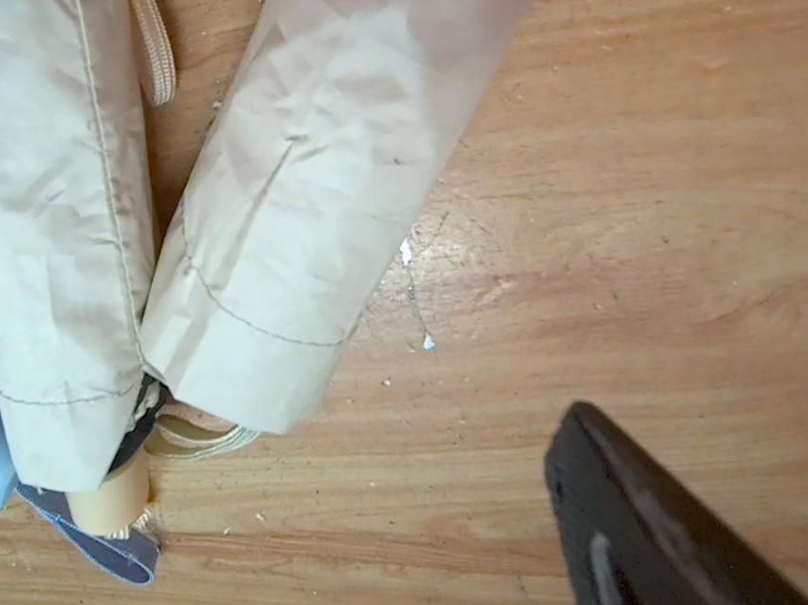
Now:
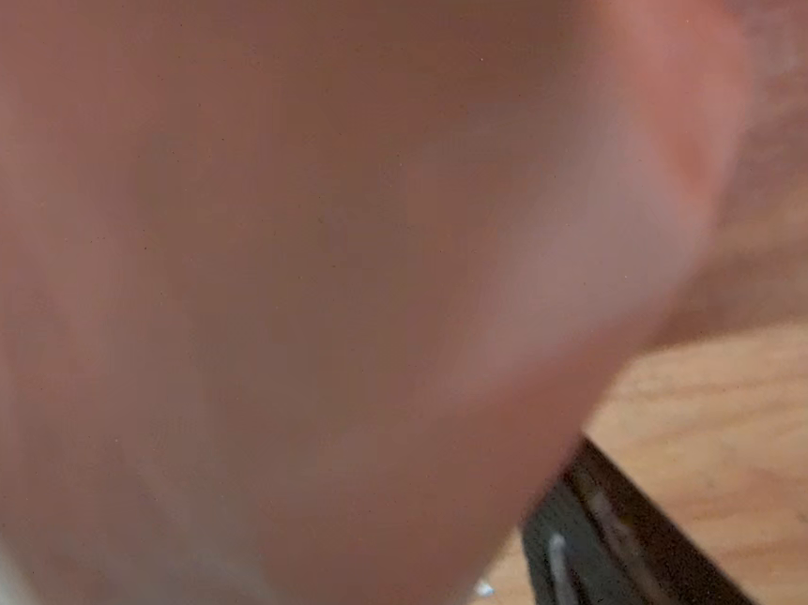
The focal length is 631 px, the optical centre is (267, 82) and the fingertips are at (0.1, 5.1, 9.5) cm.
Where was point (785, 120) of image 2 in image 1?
[610, 38]
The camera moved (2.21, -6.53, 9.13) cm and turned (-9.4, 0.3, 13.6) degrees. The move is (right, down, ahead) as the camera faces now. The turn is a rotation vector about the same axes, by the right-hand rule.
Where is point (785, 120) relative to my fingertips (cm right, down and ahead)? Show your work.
In image 1: (610, 38)
Lens distortion: small
Without the rotation = (610, 38) rotated by (9.4, -0.3, -13.6) degrees = (585, -150)
Disparity in y = -150 − 120 = -270 px
Pixels from centre = -150 − 82 = -232 px
Depth = (focal length × move down − pixels from centre × move ahead) / disparity = (631 × (-6.53) − (-232) × 9.13) / (-270) = (-4120.43 − (-2118.16)) / (-270) = -2002.27 / (-270) = 7.4 cm
Right of the camera = (x − centre x) × depth / focal length = (785 − 267) × 7.4 / 631 = 6.1 cm
Down from the camera = (y − centre y) × depth / focal length = (120 − 82) × 7.4 / 631 = 0.4 cm
From the fingertips = (right, down, depth) − fingertips = (6.1, 0.4, 7.4) − (0.1, 5.1, 9.5) = (6.0, -4.7, -2.1) cm
Is that point where the fingertips would close? no
